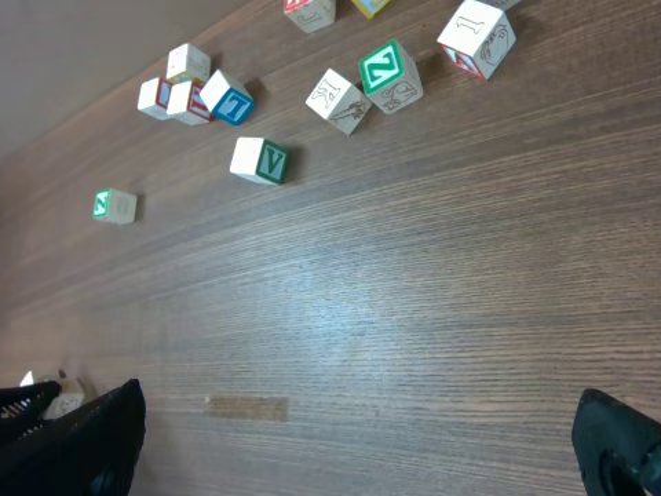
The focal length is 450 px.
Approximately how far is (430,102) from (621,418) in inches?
10.06

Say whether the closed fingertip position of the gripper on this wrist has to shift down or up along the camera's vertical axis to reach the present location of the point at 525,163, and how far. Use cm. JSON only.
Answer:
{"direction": "up", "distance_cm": 8.4}

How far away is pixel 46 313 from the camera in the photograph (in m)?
0.566

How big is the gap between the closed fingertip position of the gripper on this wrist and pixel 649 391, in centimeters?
17.9

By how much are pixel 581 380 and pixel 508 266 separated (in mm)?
69

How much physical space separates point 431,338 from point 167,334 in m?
0.259

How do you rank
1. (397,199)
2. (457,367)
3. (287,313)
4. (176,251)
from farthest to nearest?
(176,251)
(287,313)
(397,199)
(457,367)

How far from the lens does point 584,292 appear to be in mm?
221

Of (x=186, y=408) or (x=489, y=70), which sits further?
(x=186, y=408)

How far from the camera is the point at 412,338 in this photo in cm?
27.3

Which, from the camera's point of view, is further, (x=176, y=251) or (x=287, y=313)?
(x=176, y=251)

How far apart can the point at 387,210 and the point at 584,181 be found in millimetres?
121

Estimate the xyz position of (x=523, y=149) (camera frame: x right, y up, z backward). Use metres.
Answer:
(0.113, 0.057, -0.253)

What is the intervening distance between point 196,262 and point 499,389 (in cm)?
28.1

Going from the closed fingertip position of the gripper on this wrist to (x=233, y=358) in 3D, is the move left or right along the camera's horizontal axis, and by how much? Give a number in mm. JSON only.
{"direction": "left", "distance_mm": 82}

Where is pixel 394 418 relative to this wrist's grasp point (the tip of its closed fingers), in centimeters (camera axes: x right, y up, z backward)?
(3.3, -6.9, -17.6)

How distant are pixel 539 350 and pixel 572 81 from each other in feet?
0.497

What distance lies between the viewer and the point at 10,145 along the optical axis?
2.341 ft

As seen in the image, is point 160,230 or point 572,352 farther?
point 160,230

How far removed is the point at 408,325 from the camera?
276mm

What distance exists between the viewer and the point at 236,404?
35.1cm

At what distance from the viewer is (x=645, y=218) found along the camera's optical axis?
0.211 metres

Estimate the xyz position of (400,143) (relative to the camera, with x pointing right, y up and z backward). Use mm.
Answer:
(48, 72, -305)

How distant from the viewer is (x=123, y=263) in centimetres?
48.4

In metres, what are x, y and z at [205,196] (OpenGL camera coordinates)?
(-0.114, 0.048, -0.420)

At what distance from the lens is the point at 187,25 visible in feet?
1.548

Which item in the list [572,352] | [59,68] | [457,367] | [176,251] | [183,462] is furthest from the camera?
[59,68]
